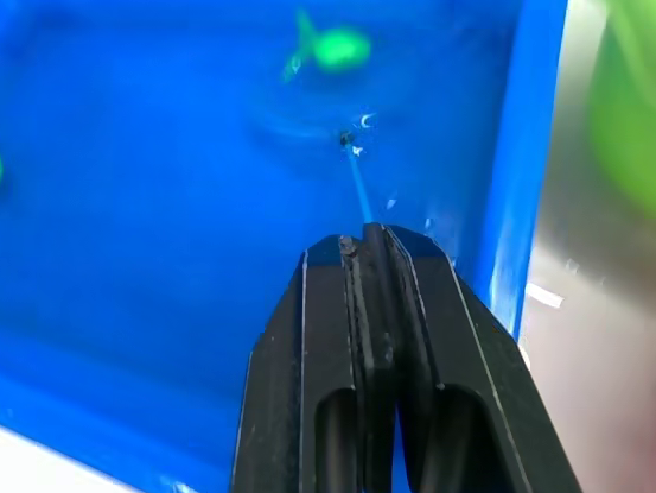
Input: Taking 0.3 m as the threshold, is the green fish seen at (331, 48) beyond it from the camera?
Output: No.
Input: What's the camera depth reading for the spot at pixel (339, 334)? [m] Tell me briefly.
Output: Maybe 0.061 m.
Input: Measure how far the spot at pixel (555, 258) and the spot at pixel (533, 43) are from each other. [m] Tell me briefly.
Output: approx 0.096 m
